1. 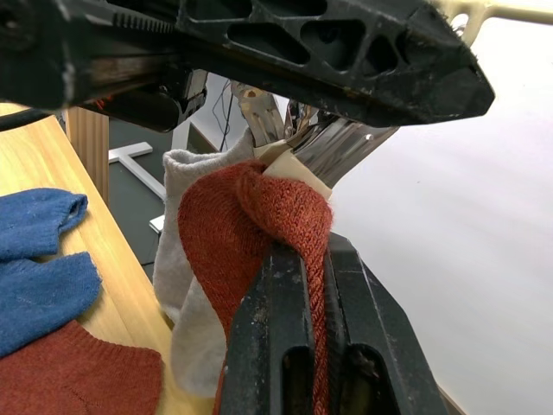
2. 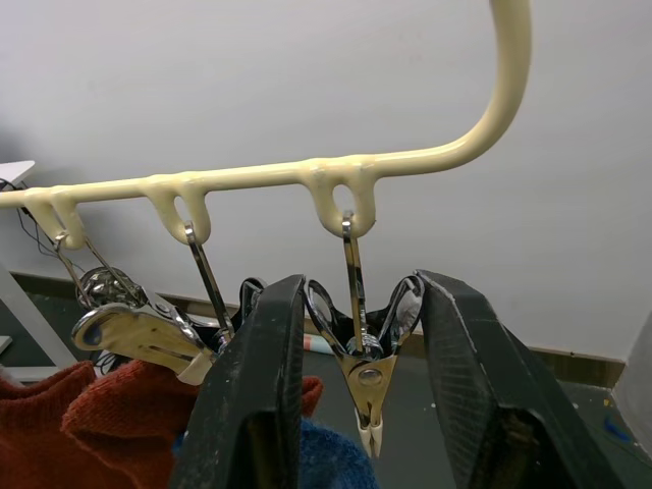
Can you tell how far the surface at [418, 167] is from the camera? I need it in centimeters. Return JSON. {"value_cm": 9.8}
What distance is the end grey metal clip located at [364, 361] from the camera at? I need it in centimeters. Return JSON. {"value_cm": 10.8}
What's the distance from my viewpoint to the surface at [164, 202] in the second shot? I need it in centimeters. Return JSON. {"value_cm": 11.5}
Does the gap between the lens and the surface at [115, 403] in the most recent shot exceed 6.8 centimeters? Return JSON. {"value": true}
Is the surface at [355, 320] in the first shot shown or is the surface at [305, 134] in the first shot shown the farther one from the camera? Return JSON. {"value": "surface at [305, 134] in the first shot shown"}
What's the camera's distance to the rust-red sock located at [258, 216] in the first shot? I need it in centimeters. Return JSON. {"value_cm": 8.6}
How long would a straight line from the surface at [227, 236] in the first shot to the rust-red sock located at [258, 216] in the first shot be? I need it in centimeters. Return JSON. {"value_cm": 1.7}
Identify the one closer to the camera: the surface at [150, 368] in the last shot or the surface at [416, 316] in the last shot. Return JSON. {"value": "surface at [416, 316] in the last shot"}
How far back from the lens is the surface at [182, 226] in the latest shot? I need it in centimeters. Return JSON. {"value_cm": 12.2}
